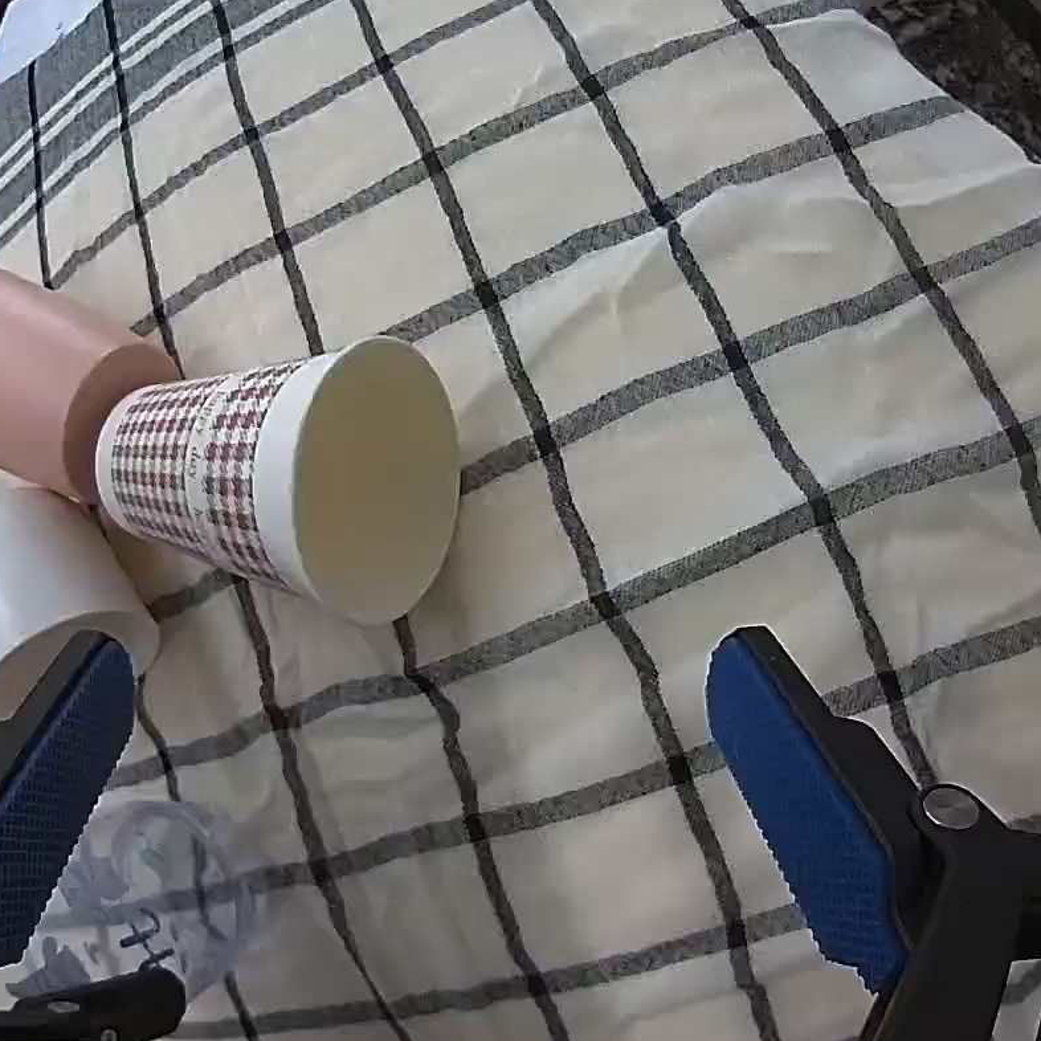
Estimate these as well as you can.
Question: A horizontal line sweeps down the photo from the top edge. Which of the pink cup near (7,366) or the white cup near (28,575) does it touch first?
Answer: the pink cup

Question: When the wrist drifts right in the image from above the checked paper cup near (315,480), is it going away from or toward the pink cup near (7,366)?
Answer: away from

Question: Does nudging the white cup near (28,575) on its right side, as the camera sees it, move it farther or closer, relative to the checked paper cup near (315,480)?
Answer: farther

